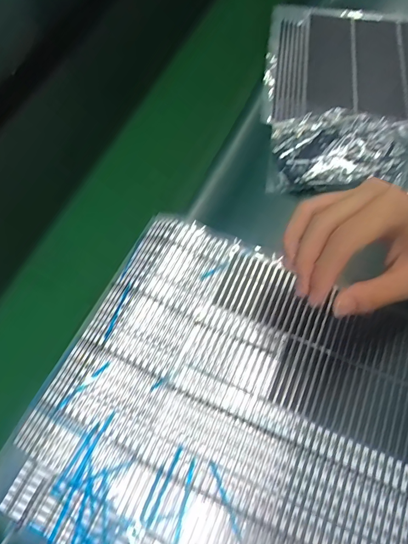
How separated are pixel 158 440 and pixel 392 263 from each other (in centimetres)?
22.9

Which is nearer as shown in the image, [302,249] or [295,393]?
[302,249]

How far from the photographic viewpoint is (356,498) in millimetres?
309

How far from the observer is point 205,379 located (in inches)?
13.67

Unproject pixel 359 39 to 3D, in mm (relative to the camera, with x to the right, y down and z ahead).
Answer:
(234, -350, 593)

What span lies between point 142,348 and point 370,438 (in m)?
0.21

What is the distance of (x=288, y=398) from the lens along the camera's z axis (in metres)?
0.34

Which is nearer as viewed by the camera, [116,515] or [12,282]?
[116,515]

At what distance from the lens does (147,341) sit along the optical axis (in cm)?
36.4

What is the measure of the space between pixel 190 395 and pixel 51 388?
12.6cm

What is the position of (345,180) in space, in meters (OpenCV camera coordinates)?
(0.151, -0.099, 0.423)

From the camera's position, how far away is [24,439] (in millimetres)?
330

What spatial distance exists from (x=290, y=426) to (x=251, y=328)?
0.09 m

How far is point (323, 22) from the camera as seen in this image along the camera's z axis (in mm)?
561

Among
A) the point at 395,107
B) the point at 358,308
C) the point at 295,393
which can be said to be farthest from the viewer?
the point at 395,107

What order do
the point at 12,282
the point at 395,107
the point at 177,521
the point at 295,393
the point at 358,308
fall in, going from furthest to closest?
the point at 395,107
the point at 12,282
the point at 295,393
the point at 177,521
the point at 358,308

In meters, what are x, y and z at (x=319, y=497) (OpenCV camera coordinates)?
(0.090, 0.176, 0.310)

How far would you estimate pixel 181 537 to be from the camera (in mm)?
296

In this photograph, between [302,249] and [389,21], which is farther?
[389,21]

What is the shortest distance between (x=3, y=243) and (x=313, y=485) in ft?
1.57

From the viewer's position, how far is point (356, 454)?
1.056ft

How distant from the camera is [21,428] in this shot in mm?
338

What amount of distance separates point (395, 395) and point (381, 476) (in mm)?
67
